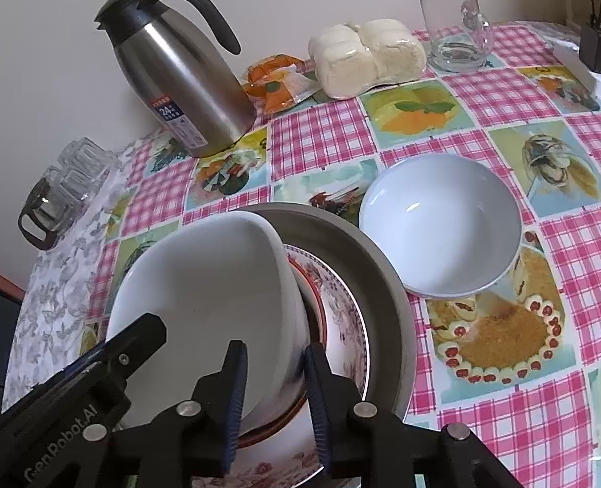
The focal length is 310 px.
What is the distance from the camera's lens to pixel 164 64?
31.1 centimetres

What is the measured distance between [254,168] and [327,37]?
211 millimetres

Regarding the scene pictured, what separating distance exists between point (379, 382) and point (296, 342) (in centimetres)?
7.4

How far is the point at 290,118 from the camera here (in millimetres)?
400

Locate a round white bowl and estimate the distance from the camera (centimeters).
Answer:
(442, 226), 22.6 centimeters

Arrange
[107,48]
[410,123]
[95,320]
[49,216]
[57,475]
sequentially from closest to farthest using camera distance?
[57,475]
[410,123]
[95,320]
[107,48]
[49,216]

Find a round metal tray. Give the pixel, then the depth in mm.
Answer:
[386,317], 169 mm

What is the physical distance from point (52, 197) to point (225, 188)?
1.437 ft

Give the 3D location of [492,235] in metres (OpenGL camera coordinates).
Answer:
(0.139, 0.009, -0.194)

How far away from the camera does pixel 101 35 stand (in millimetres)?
397

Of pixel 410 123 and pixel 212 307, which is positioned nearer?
pixel 212 307

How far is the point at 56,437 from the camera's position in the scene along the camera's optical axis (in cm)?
5.0

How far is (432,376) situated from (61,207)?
702 mm

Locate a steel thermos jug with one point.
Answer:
(184,79)

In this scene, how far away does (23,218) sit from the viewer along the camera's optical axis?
0.46m

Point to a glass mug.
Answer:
(457, 29)

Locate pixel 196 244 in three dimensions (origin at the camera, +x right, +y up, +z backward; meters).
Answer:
(-0.055, 0.000, -0.159)

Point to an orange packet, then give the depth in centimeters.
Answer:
(280, 82), 38.7 centimeters

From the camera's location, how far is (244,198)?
349 mm

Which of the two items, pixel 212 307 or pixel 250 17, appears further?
pixel 250 17

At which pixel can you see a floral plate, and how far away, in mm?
(346,337), 179 mm

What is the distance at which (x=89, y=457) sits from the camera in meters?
0.05

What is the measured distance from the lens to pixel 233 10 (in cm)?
41.7
